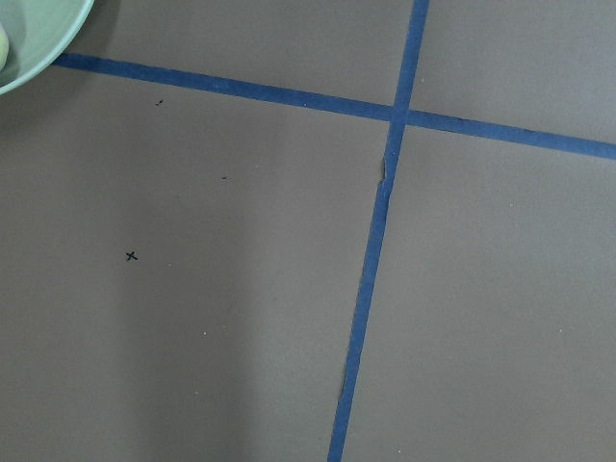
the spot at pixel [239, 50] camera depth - 29.3 cm.
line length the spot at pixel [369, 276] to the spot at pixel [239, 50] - 17.6 cm.
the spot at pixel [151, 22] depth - 29.0 cm.
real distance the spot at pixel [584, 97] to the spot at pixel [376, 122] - 14.1 cm.
